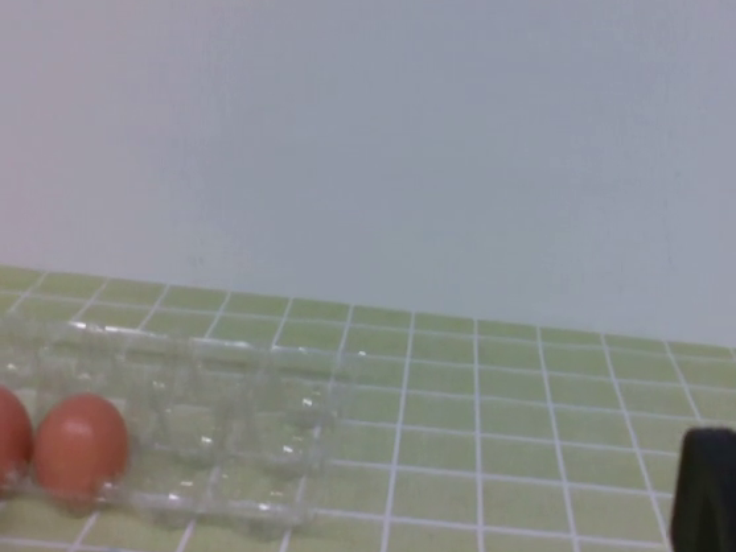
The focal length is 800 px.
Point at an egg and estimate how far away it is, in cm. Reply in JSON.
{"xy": [81, 453], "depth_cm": 37.7}
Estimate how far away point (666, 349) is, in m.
0.615
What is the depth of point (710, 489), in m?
0.100
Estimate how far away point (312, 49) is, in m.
0.551
